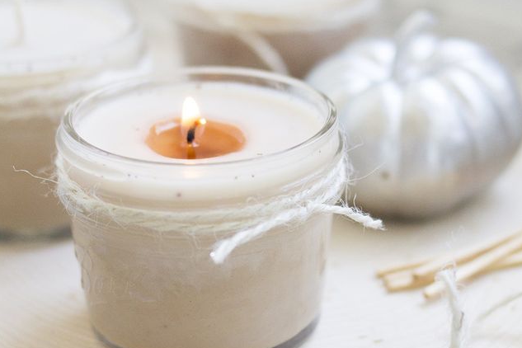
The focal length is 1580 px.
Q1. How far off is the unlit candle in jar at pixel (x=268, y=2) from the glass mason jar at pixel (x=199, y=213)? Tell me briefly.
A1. Close to 16.1 cm.

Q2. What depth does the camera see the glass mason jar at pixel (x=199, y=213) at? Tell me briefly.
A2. 36.6 cm or so.

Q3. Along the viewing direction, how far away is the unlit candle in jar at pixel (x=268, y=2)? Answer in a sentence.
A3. It's 51.2 cm away.

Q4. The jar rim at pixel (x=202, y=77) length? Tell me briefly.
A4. 7.1 cm, roughly.

